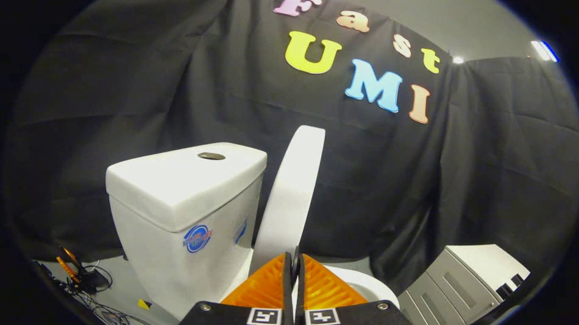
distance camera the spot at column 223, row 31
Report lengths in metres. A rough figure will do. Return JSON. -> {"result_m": 0.89}
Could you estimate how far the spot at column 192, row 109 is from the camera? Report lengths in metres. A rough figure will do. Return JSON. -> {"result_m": 0.91}
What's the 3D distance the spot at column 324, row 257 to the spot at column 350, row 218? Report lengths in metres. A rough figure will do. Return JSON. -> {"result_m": 0.36}
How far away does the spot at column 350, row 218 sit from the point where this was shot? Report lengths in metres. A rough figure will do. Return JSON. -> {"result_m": 1.10}
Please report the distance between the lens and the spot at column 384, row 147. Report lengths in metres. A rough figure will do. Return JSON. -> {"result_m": 1.06}
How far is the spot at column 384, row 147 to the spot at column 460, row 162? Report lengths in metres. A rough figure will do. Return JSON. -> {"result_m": 0.50}
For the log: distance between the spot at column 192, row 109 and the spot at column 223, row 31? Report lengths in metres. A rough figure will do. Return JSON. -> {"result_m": 0.59}
